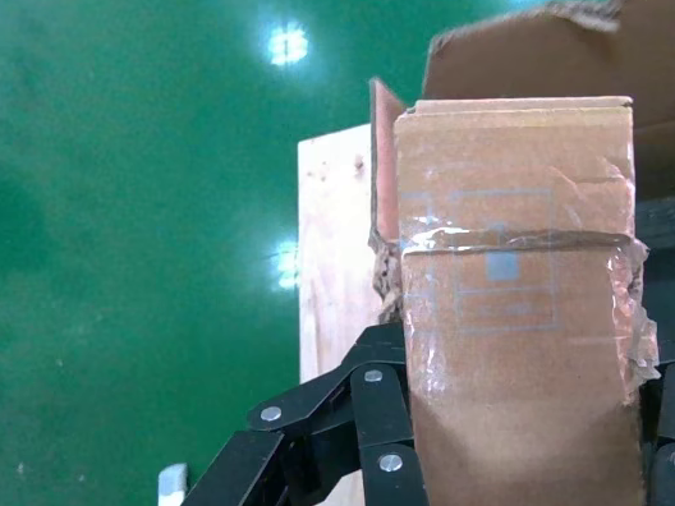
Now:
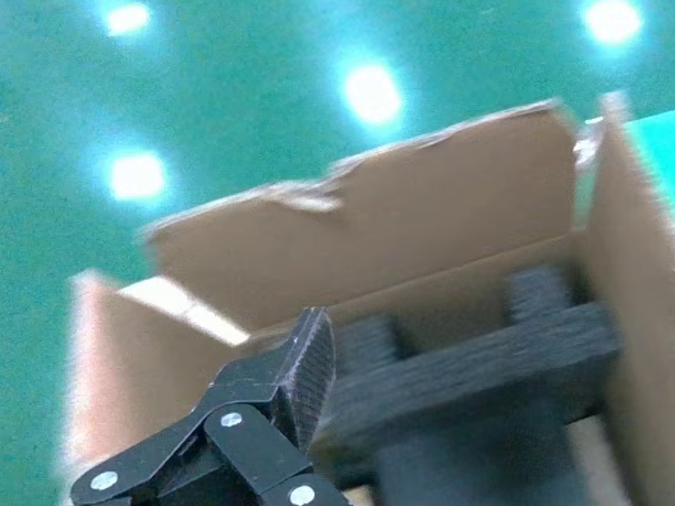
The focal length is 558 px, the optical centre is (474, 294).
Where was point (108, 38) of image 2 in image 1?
out of view
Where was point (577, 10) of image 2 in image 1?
out of view
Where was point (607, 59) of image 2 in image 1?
out of view
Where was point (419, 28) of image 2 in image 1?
out of view
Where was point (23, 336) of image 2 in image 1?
[285, 191]
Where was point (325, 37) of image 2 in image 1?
out of view
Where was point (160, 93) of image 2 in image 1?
out of view
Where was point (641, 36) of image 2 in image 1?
out of view
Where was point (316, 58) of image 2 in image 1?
out of view
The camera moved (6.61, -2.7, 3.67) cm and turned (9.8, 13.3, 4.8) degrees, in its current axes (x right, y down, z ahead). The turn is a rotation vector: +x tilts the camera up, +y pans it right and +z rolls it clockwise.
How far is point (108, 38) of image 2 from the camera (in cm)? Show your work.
Same point in image 1: out of view, so can't triangulate
Estimated depth: about 57.4 cm
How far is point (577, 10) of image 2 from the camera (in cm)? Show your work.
Same point in image 1: out of view, so can't triangulate
Estimated depth: about 53.6 cm
